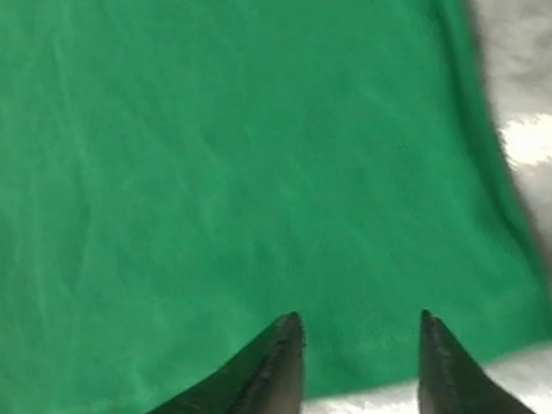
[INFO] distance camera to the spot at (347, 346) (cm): 25
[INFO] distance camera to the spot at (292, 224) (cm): 26
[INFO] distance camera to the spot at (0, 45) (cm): 36
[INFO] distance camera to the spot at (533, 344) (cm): 21
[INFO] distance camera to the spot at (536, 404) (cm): 21
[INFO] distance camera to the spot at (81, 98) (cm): 33
